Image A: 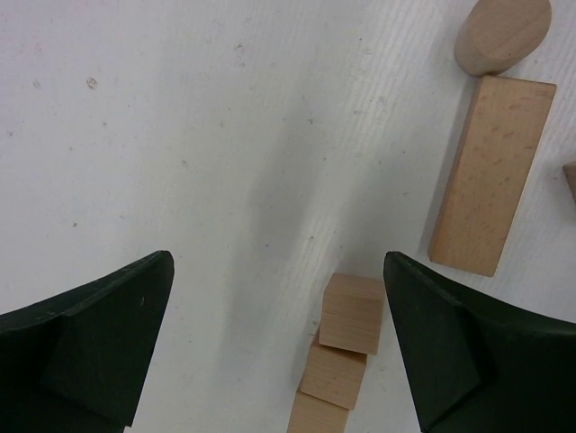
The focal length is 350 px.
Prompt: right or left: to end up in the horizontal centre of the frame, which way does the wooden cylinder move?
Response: Left

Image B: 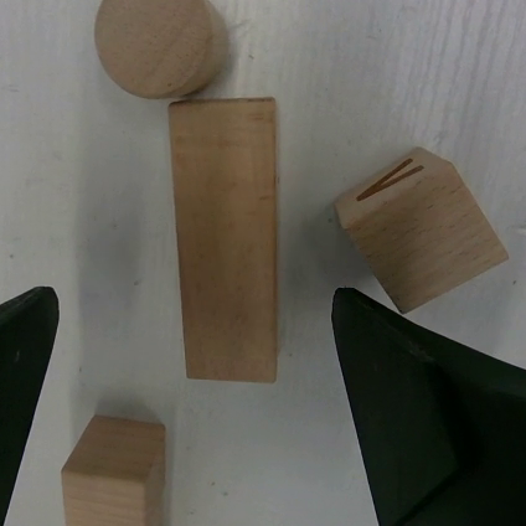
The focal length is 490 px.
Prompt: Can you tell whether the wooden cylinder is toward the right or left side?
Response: Left

